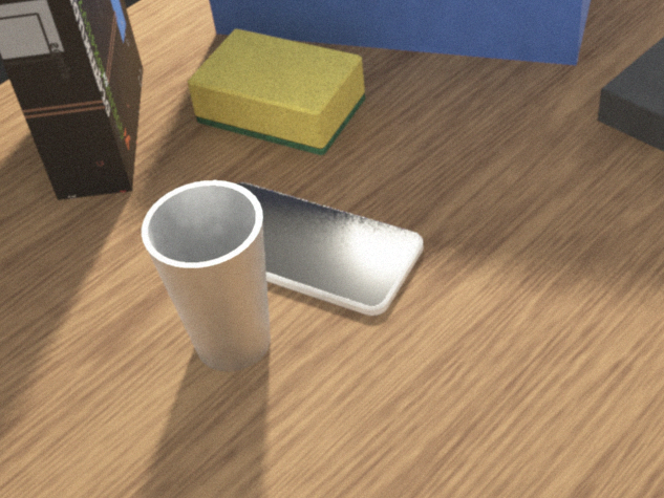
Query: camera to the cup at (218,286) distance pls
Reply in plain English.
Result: The camera sees the cup at (218,286) at a depth of 21.9 inches.
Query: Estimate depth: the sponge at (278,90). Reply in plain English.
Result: The range from the camera to the sponge at (278,90) is 29.3 inches.
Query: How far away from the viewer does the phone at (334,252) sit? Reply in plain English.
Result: The distance from the camera to the phone at (334,252) is 26.5 inches.
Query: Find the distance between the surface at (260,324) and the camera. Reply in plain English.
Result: The z-distance from the camera to the surface at (260,324) is 23.9 inches.
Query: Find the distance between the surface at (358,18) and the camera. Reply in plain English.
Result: The range from the camera to the surface at (358,18) is 32.3 inches.
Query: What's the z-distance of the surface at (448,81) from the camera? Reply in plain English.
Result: The camera's distance to the surface at (448,81) comes out to 31.4 inches.
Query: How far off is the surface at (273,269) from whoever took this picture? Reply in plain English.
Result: In camera coordinates, the surface at (273,269) has a depth of 26.3 inches.
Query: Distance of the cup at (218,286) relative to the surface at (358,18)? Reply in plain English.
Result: The distance from the surface at (358,18) to the cup at (218,286) is 13.5 inches.
